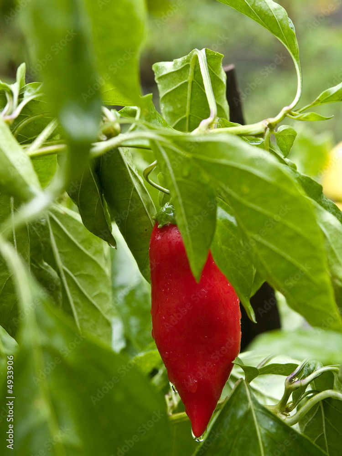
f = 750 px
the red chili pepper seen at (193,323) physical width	1.6 in
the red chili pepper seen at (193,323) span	4.0 in
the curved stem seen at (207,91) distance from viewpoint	13.5 in
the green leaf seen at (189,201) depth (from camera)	11.7 in
